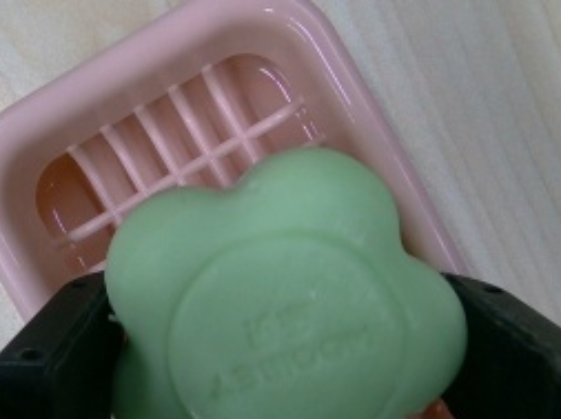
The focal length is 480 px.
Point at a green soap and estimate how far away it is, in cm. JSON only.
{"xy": [293, 324], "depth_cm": 6.6}
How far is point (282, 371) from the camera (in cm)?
6.7
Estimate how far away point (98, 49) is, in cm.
12.7
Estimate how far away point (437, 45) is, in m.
0.126
